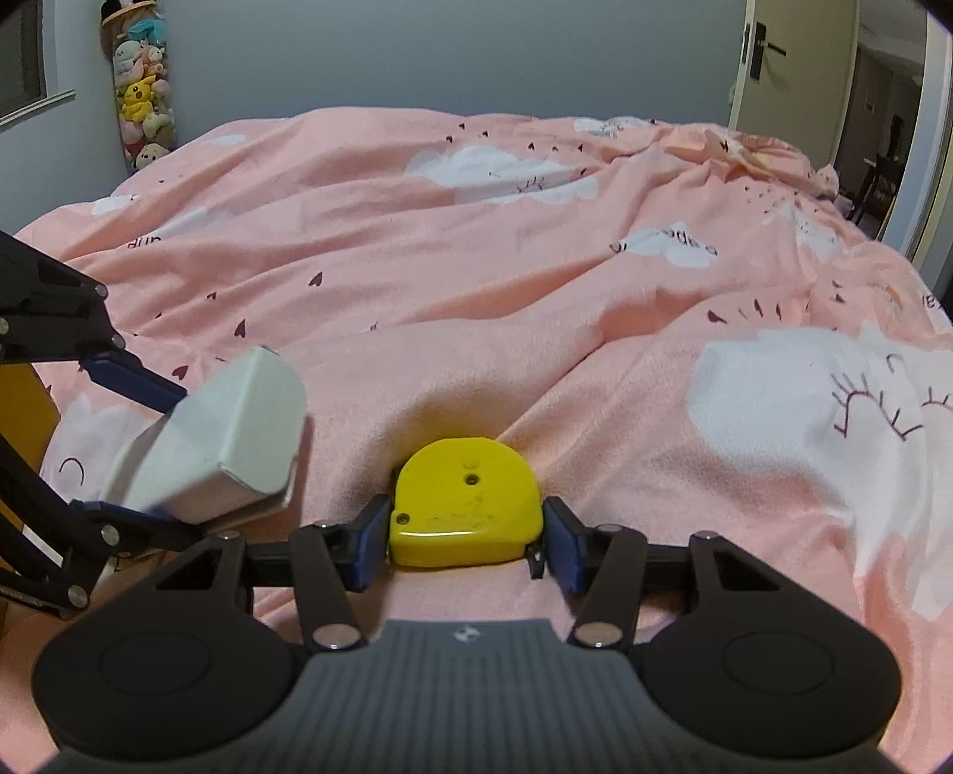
From the viewpoint of this photo, the yellow tape measure at (468, 506) is 12.2cm away.
From the viewpoint of this photo, the pink bedspread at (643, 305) is 21.1cm away.
The breadth of the yellow tape measure at (468, 506) is about 4.1cm.
The pink bedspread at (643, 305) lies at a distance from the yellow tape measure at (468, 506) of about 14.7cm.
